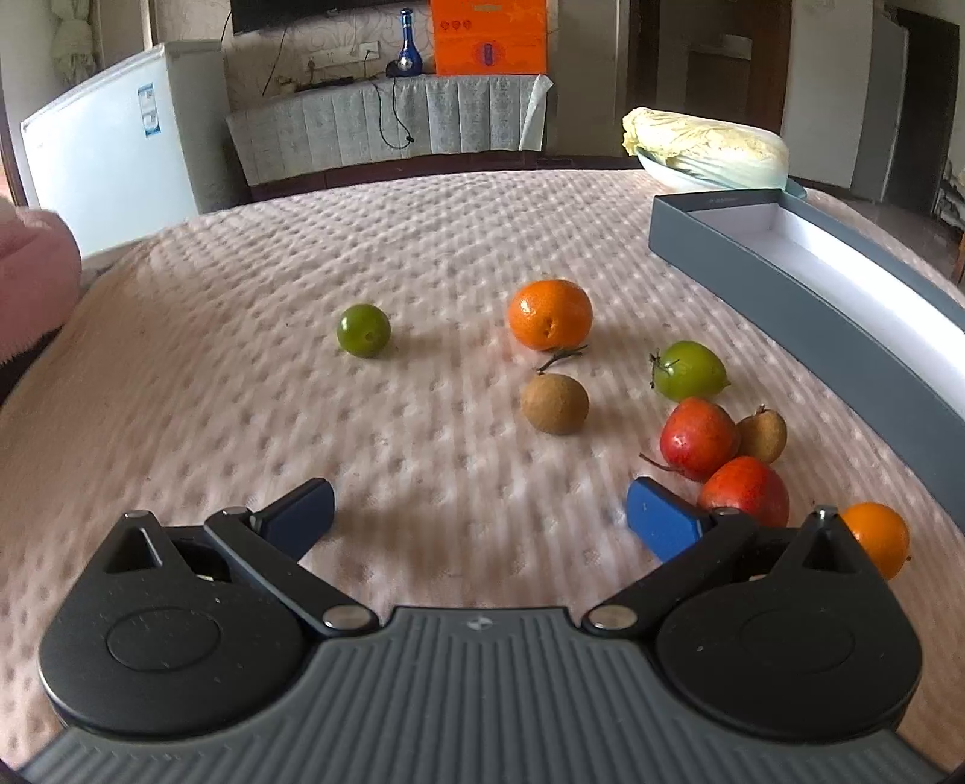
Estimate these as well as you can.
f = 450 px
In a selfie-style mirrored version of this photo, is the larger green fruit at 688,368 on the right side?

no

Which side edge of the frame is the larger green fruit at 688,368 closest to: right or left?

right

